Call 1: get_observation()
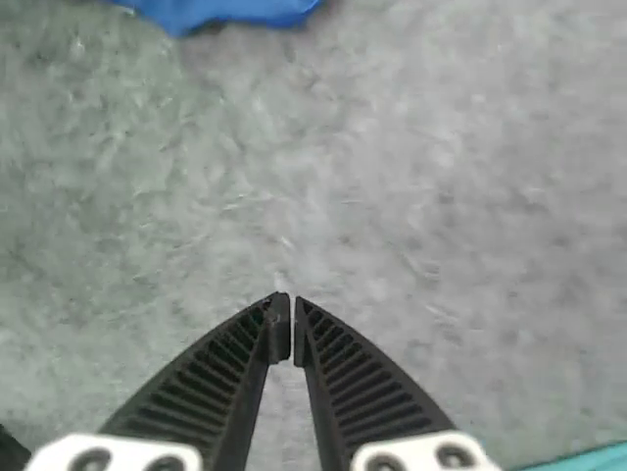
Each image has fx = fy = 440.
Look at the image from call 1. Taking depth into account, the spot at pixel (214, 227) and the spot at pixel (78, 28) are 10 cm apart.
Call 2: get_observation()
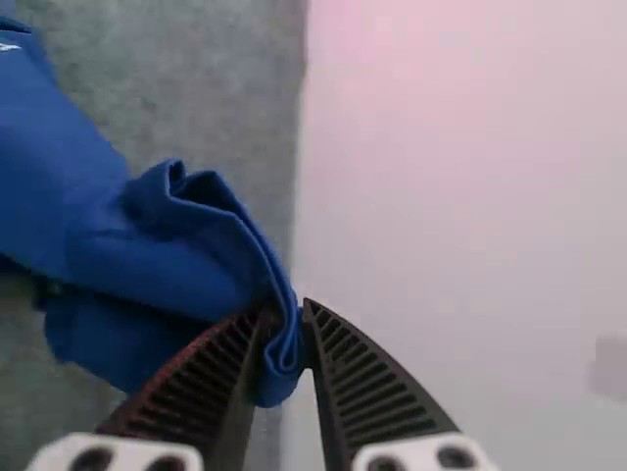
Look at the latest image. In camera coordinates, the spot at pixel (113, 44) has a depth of 35 cm.
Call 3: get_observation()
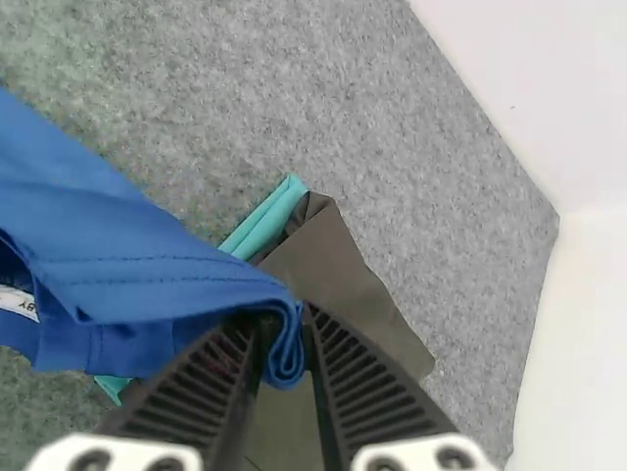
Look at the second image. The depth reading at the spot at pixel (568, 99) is 41 cm.
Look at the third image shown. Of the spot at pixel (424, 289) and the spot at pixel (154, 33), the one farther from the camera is the spot at pixel (424, 289).
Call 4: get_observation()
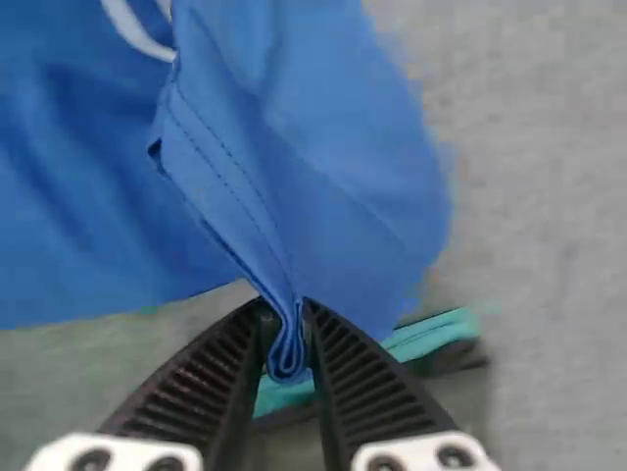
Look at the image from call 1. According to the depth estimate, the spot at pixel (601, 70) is 21 cm from the camera.
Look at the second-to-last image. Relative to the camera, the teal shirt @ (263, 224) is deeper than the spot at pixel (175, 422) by 20 cm.
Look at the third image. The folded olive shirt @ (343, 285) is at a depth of 30 cm.
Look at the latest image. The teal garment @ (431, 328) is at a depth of 28 cm.
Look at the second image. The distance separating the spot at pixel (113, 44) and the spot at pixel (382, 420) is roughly 37 cm.
